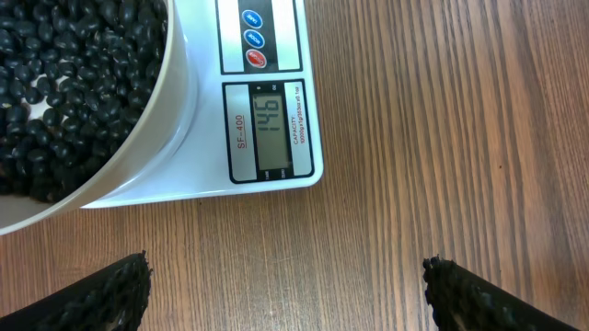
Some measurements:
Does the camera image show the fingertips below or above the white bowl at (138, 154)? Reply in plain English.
In the camera image, the fingertips are below the white bowl at (138, 154).
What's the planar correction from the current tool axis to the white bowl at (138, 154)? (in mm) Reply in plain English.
You'd move 66 millimeters left and 21 millimeters up.
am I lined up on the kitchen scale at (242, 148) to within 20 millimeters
no
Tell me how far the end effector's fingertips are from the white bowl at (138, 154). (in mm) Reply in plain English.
83 millimeters away.
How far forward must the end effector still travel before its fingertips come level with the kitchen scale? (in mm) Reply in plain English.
Estimated 111 millimeters.
